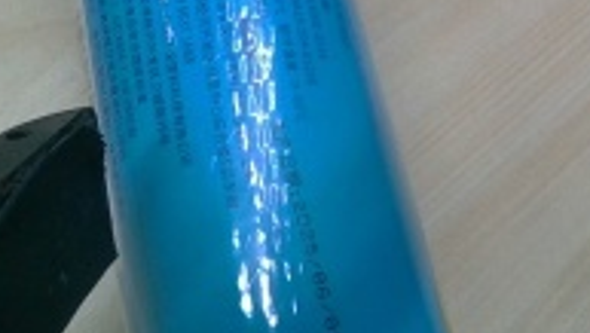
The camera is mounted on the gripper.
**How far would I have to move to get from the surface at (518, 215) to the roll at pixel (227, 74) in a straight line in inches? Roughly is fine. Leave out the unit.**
4

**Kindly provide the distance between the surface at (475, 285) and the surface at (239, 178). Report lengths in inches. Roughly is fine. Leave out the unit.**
4

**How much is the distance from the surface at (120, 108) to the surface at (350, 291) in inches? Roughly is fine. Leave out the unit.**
2

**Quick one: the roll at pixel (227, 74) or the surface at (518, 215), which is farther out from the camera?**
surface at (518, 215)

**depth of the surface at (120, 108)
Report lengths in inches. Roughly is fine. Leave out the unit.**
5

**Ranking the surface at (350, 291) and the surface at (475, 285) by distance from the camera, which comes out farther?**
surface at (475, 285)

